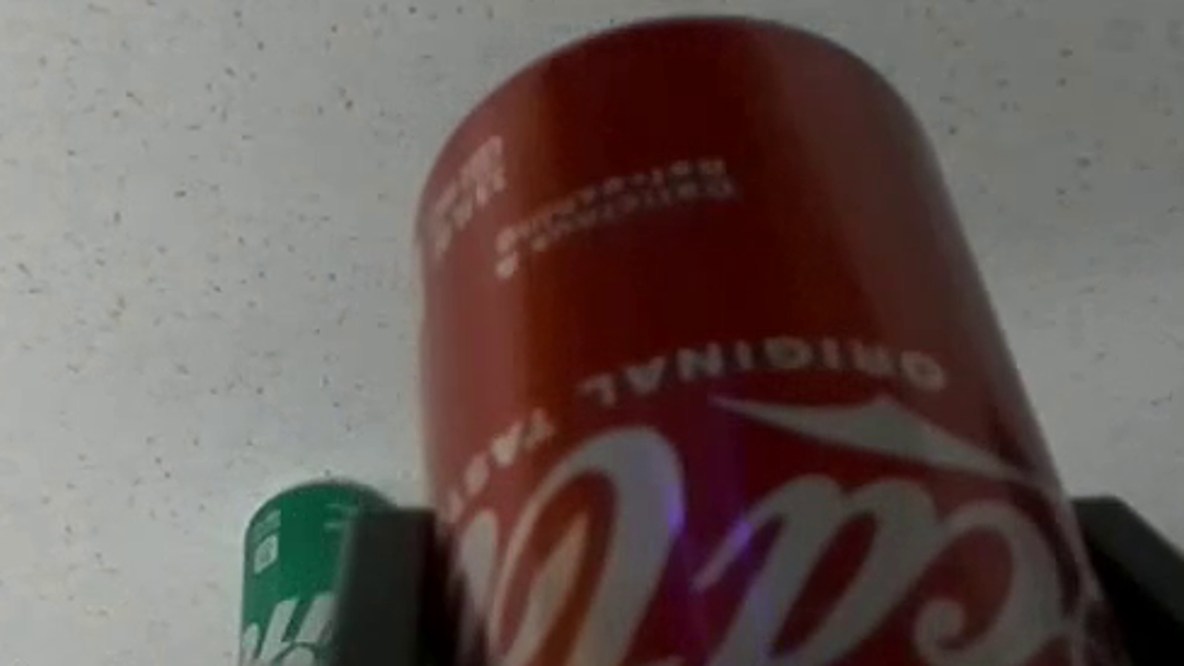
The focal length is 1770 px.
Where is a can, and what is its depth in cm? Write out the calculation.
Position in the image: (725, 260)
Edges: (468, 657), (1046, 447)
Span in the image = sqrt((1046 - 468)^2 + (657 - 447)^2) = 615 px
Actual span: about 5.2 cm
Depth = focal length * actual span / span in the image = 1770 * 5.2 / 615 = 15.0 cm
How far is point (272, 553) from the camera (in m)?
0.590
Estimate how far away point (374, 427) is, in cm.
59.7
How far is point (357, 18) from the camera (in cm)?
50.5
